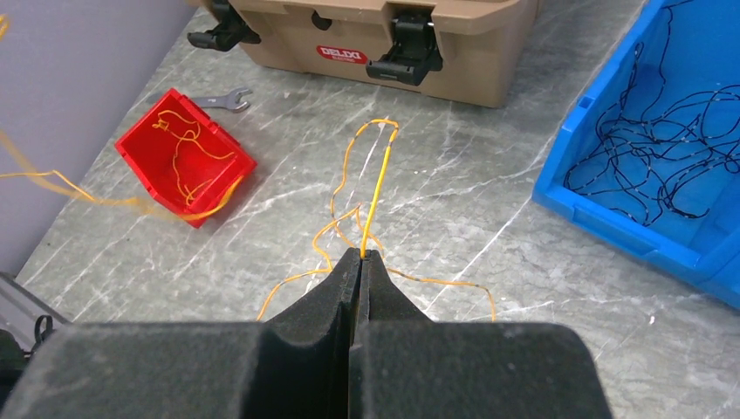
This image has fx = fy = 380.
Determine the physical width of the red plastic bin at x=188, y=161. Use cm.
12.5 cm
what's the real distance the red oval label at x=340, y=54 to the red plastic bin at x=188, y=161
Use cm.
29.7 cm
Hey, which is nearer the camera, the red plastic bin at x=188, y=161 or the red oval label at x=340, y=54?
The red oval label
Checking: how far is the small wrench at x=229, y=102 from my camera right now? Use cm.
61.3 cm
